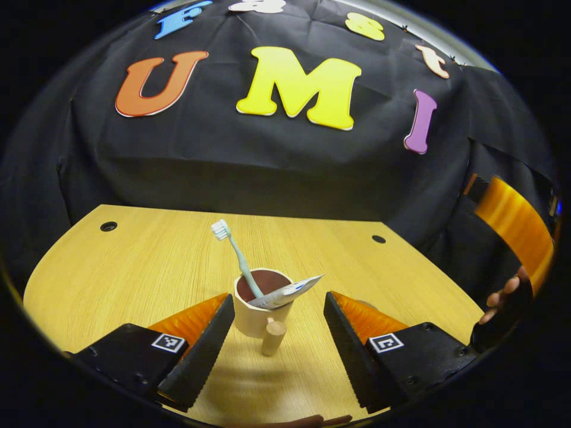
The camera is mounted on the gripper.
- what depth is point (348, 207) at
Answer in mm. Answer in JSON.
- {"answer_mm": 649}
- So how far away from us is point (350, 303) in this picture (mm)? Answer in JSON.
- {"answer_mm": 116}
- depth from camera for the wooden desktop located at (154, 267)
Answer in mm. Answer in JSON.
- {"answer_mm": 286}
